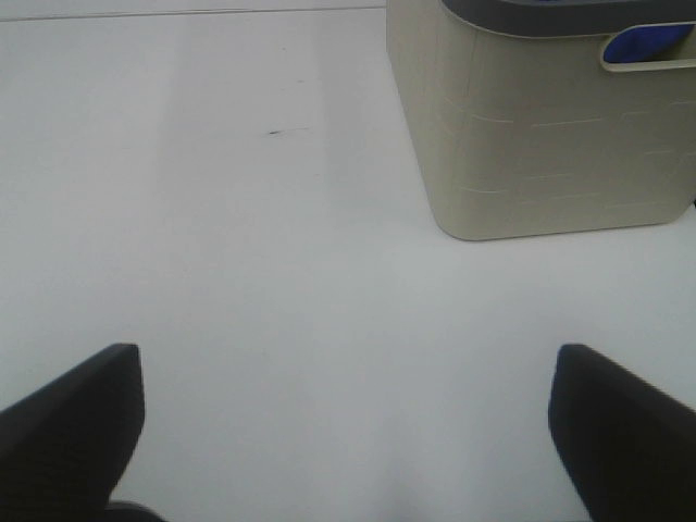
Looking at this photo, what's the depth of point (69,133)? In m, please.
That's 0.543 m.

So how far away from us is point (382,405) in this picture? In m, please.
0.362 m or so.

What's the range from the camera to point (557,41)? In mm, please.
The camera is 286 mm from point (557,41).

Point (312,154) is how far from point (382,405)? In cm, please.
approx 25.5 cm

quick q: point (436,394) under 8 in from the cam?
nope

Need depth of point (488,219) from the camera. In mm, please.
Close to 422 mm.

